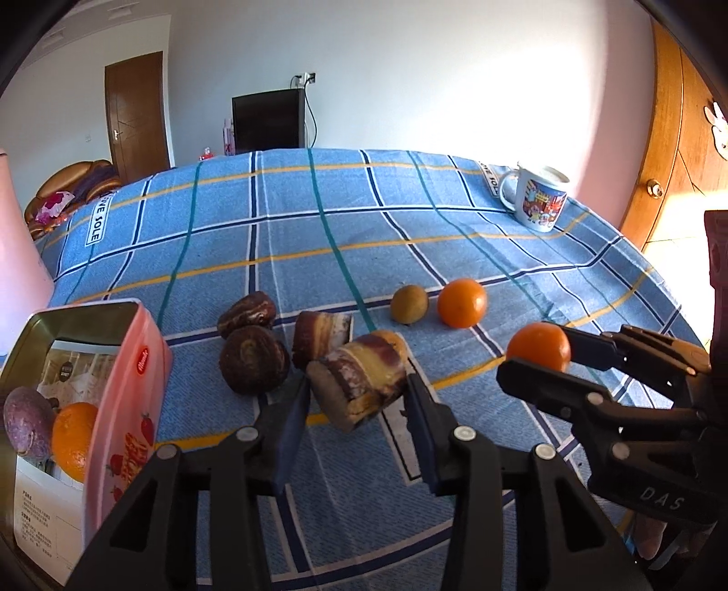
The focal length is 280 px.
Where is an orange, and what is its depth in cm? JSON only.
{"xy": [463, 298], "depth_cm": 17.9}
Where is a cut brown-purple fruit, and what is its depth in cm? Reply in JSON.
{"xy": [360, 378], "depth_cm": 10.0}
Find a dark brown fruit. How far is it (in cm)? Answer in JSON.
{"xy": [254, 360], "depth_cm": 13.6}
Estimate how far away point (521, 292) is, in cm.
22.8
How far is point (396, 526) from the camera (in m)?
0.097
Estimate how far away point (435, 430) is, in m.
0.079
